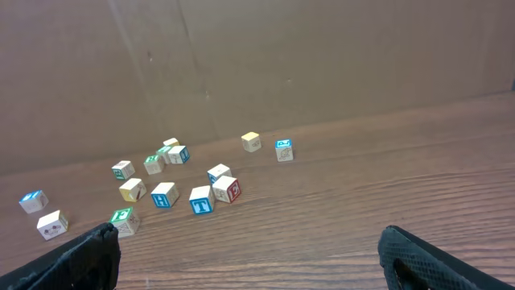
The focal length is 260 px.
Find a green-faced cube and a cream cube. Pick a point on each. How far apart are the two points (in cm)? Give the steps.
Green-faced cube: at (124, 220), depth ≈ 38.4 cm
Cream cube: at (52, 224), depth ≈ 42.2 cm
Offset in the image plane ≈ 13.9 cm
Depth offset = 42.2 − 38.4 = 3.8 cm
Total distance = √(offset in the image plane² + depth offset²) = √(13.9² + 3.8²) = 14.4 cm
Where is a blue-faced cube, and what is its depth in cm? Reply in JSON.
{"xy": [35, 200], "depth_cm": 51.5}
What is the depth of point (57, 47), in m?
0.59
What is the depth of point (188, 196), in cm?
45.7
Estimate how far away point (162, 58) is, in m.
0.58
